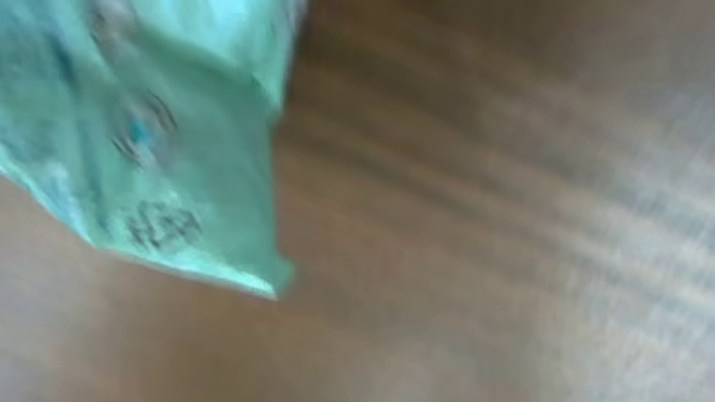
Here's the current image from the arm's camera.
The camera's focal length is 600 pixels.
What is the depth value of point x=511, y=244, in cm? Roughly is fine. 13 cm
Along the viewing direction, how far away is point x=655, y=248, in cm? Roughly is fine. 12 cm
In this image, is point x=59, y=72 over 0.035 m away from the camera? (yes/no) yes
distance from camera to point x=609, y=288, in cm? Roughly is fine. 13 cm
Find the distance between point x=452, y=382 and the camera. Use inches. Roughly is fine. 7 in
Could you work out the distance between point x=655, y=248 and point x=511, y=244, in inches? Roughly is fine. 1 in
